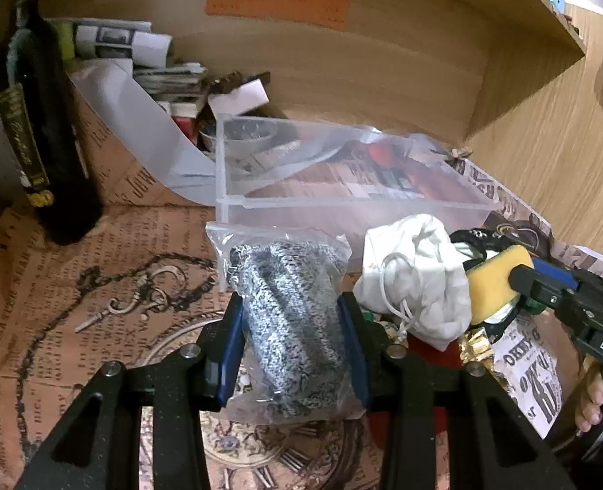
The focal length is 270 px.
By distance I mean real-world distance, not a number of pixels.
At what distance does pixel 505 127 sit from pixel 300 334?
52.4cm

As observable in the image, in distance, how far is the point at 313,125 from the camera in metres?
0.281

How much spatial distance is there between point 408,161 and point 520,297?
23.1 centimetres

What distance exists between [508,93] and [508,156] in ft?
0.406

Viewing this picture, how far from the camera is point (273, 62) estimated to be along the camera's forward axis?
329 mm

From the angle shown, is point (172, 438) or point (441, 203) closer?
point (172, 438)

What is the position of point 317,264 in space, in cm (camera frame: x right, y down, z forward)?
(0.7, 0.9, 12.6)

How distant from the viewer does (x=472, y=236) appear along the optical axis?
7.40 inches

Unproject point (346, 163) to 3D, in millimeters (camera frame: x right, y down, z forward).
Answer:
(64, -116, 375)

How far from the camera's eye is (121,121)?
20.1cm

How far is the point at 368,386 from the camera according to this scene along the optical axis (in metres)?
0.070

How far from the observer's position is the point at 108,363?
66 millimetres

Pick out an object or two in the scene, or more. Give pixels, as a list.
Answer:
- clear plastic bin (338, 193)
- dark bottle (41, 131)

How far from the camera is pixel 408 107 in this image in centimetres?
41.8

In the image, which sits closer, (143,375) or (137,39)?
(143,375)

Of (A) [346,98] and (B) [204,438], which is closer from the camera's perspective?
(B) [204,438]

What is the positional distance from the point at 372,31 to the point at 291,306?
16.58 inches

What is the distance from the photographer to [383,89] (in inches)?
15.25
